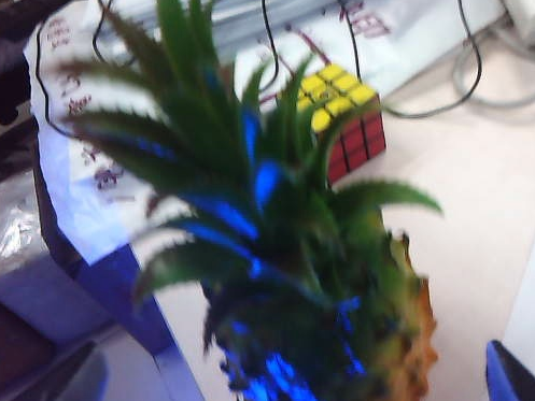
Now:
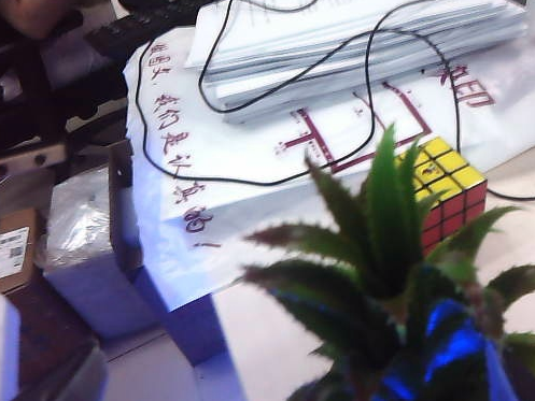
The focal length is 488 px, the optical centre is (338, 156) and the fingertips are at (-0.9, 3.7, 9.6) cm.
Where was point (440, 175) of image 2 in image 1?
[336, 96]
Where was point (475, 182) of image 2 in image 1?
[367, 98]
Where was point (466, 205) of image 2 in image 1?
[363, 123]
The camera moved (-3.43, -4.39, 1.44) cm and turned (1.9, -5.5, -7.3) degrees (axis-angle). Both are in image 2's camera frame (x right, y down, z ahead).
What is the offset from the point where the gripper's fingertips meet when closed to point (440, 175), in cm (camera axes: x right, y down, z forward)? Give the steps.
Same point in image 1: (336, 96)
Lens distortion: small
Without the rotation = (336, 96) rotated by (-1.9, 5.5, 7.3) degrees = (389, 115)
Disparity in y = 115 - 175 = -60 px
Pixels from centre = 115 - 156 = -41 px
Depth = (focal length × move down - pixels from centre × move ahead) / disparity = (488 × (-4.39) - (-41) × 1.44) / (-60) = (-2142.32 - (-59.04)) / (-60) = -2083.28 / (-60) = 34.7 cm
Right of the camera = (x - centre x) × depth / focal length = (440 - 338) × 34.7 / 488 = 7.3 cm
Down from the camera = (y - centre y) × depth / focal length = (175 - 156) × 34.7 / 488 = 1.4 cm
From the fingertips = (right, down, depth) - fingertips = (7.3, 1.4, 34.7) - (-0.9, 3.7, 9.6) = (8.2, -2.3, 25.1) cm
Would closing now pinch that exact spot? no
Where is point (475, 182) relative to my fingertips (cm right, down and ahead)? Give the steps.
Same point in image 1: (367, 98)
Lens distortion: small
Without the rotation = (367, 98) rotated by (-1.9, 5.5, 7.3) degrees = (420, 121)
Disparity in y = 121 - 182 = -61 px
Pixels from centre = 121 - 156 = -35 px
Depth = (focal length × move down - pixels from centre × move ahead) / disparity = (488 × (-4.39) - (-35) × 1.44) / (-61) = (-2142.32 - (-50.4)) / (-61) = -2091.92 / (-61) = 34.3 cm
Right of the camera = (x - centre x) × depth / focal length = (475 - 338) × 34.3 / 488 = 9.6 cm
Down from the camera = (y - centre y) × depth / focal length = (182 - 156) × 34.3 / 488 = 1.8 cm
From the fingertips = (right, down, depth) - fingertips = (9.6, 1.8, 34.3) - (-0.9, 3.7, 9.6) = (10.5, -1.9, 24.7) cm
Would closing now pinch that exact spot? no
